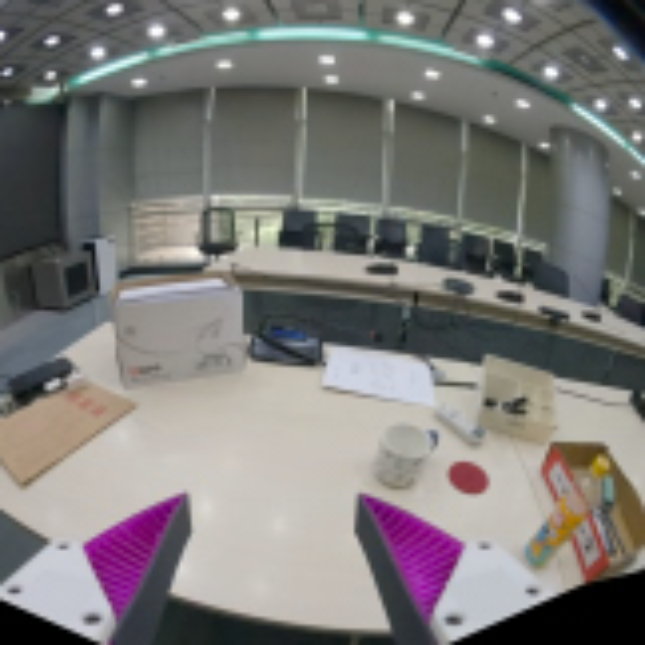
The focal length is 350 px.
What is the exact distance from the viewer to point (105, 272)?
368.3 cm

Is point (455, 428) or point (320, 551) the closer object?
point (320, 551)

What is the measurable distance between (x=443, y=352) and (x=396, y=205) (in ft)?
11.596

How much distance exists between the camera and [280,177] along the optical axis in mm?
5012

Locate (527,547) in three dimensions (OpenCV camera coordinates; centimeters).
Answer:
(37.0, 35.5, 41.5)

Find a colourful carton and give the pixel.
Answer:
[587,511]

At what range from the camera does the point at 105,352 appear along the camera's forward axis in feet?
3.080

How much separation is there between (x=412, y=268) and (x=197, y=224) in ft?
12.592

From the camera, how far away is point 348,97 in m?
4.641

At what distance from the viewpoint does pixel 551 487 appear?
551mm

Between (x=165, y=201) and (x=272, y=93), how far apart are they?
2.431 m

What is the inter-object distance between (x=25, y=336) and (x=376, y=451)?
3.566 metres

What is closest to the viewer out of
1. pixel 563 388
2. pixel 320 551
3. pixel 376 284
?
pixel 320 551

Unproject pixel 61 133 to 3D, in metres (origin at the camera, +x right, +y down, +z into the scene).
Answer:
(-3.055, -2.558, 2.883)

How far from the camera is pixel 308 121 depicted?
4.742 m

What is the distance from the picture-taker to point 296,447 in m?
0.642

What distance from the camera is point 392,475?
1.800ft

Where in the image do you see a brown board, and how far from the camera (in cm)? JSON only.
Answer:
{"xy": [57, 428], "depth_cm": 56.6}

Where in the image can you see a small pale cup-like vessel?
(412, 451)

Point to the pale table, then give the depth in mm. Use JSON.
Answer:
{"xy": [228, 483], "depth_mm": 531}

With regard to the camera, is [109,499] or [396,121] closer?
[109,499]
